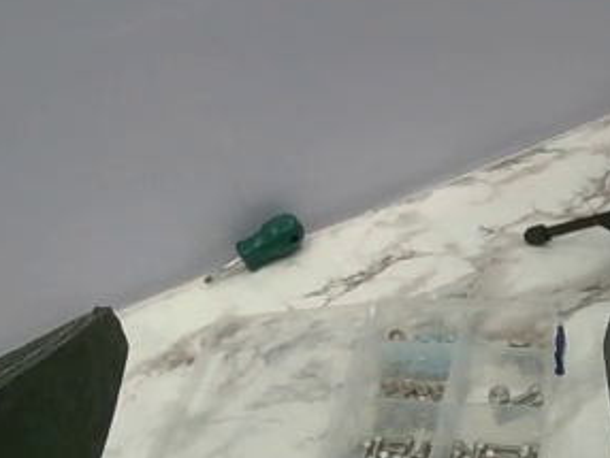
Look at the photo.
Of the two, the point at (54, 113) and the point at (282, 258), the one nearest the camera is the point at (54, 113).
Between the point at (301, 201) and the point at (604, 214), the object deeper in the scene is the point at (301, 201).
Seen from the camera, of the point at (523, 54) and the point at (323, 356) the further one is the point at (523, 54).
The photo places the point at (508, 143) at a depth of 80.4 cm.
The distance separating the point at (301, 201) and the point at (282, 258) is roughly 5.5 cm.
